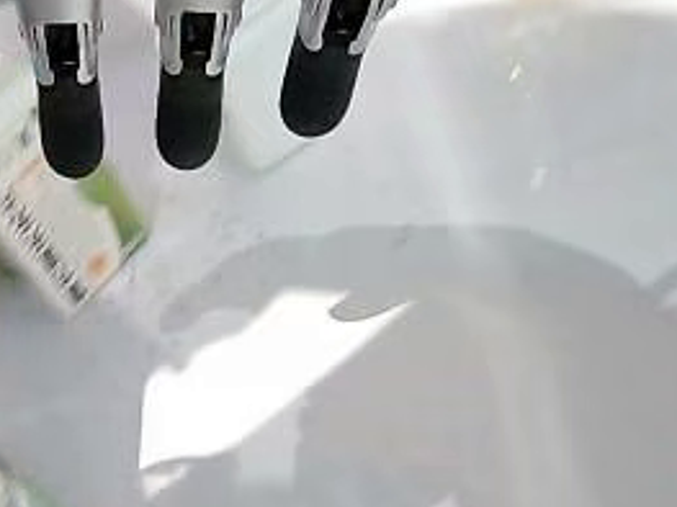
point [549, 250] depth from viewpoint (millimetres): 207
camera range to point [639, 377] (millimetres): 181
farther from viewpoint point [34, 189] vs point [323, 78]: point [34, 189]
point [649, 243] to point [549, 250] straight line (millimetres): 20
